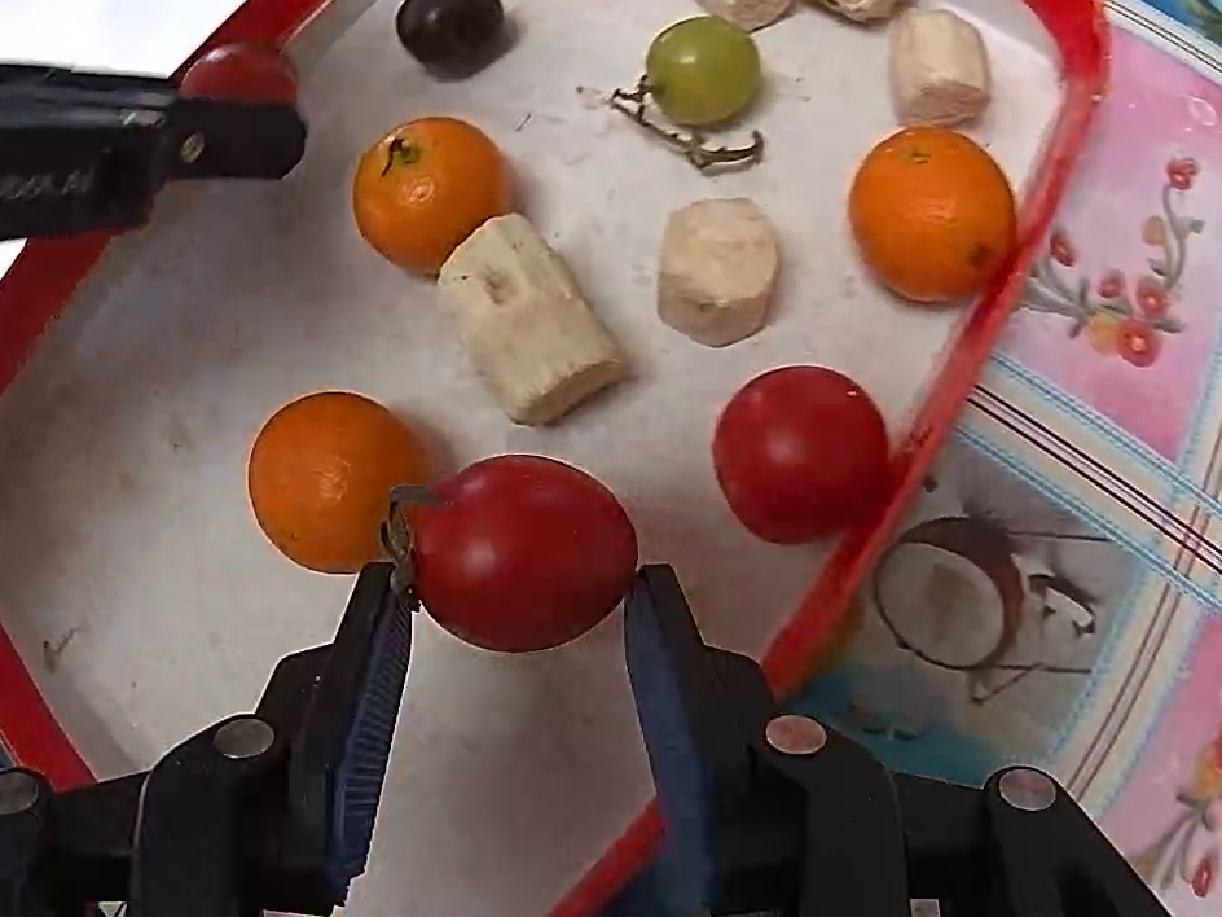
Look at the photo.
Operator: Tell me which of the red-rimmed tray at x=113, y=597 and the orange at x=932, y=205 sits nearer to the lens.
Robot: The orange
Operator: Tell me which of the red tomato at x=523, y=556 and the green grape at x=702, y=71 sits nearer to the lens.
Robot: The red tomato
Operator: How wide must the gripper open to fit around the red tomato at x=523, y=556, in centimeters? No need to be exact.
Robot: 3 cm
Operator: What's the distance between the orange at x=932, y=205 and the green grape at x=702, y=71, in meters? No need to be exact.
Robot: 0.06 m
